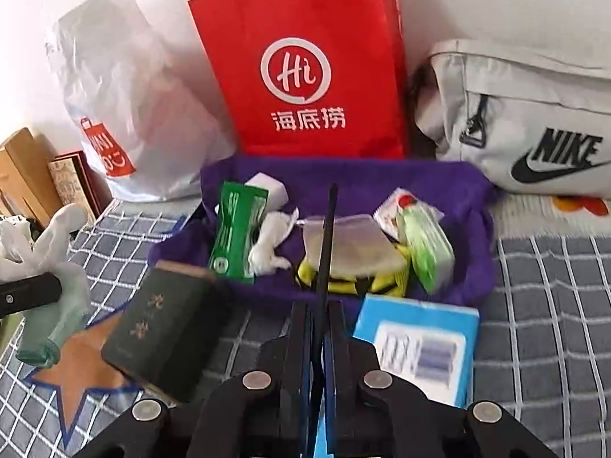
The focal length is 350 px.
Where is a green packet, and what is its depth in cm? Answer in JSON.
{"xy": [236, 232], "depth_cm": 38.9}
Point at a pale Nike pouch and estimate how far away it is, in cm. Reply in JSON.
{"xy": [550, 118], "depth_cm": 31.6}
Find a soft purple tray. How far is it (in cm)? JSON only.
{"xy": [458, 187], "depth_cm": 37.9}
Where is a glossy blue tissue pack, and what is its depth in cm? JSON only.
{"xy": [418, 346], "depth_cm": 22.4}
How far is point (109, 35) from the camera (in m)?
0.326
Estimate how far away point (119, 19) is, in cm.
32.2
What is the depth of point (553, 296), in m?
0.277
